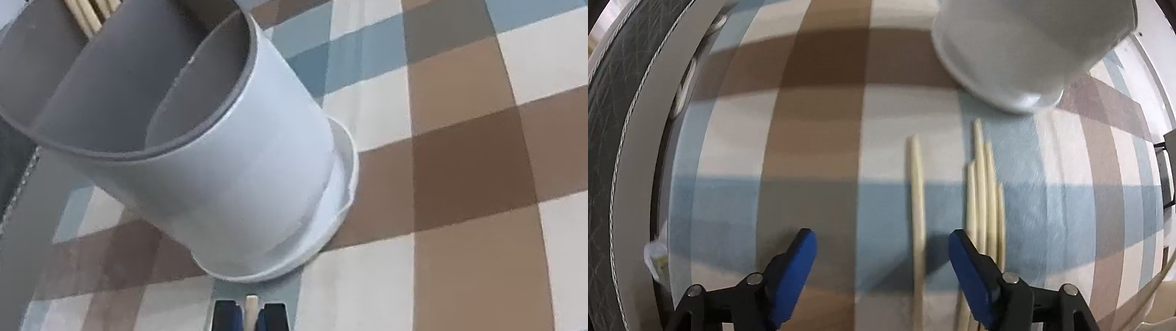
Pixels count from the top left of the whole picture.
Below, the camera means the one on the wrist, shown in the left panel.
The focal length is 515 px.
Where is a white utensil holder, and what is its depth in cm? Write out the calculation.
Position in the image: (230, 148)
Edge pixels: (106, 192), (243, 9)
Size in pixels = √((243 − 106)² + (192 − 9)²) = 229 px
Real size ≈ 10.4 cm
Distance = focal length × real size / size in pixels = 515 × 10.4 / 229 = 23.4 cm
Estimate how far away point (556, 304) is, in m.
0.176
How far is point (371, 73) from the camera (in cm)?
33.5
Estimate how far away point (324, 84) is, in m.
0.360
